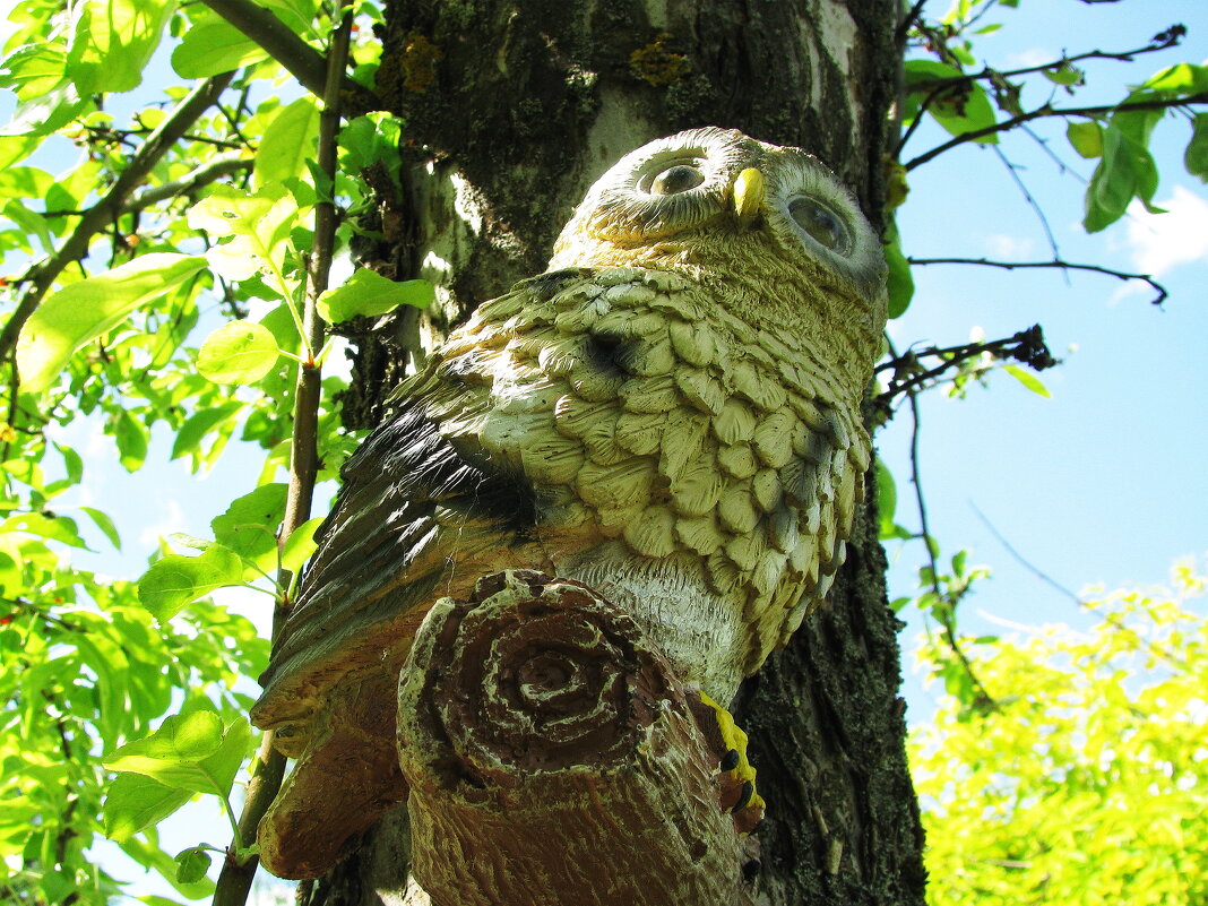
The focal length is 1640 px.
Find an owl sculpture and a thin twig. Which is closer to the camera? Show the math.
Owl sculpture: pixel (603, 455), depth ≈ 51.4 cm
Thin twig: pixel (931, 557), depth ≈ 91.9 cm
Compare the depths: 51.4 < 91.9
Answer: owl sculpture
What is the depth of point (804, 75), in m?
0.711
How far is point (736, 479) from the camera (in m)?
0.535
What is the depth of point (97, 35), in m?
0.610
